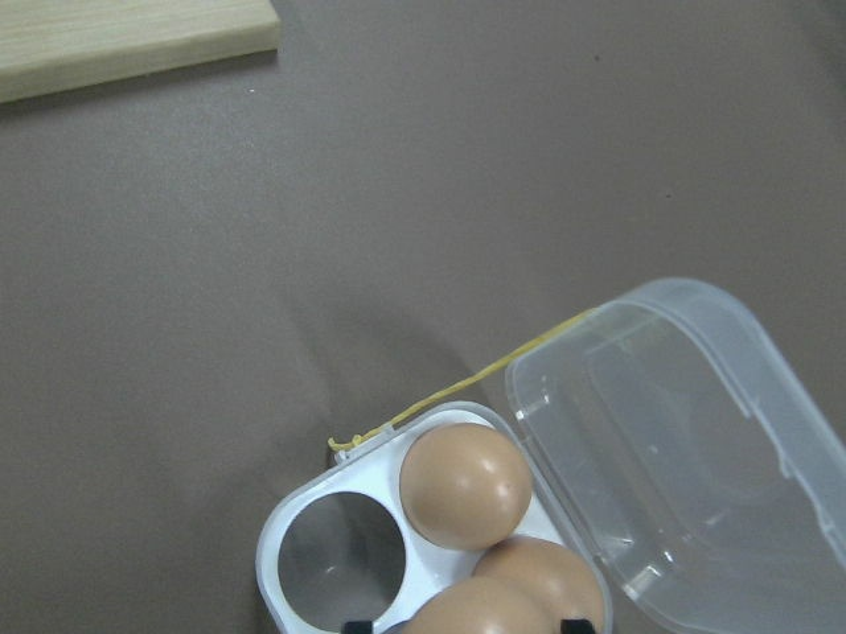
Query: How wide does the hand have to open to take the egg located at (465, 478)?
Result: 4.4 cm or so.
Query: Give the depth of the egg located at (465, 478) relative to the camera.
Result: Estimated at 19.2 cm.
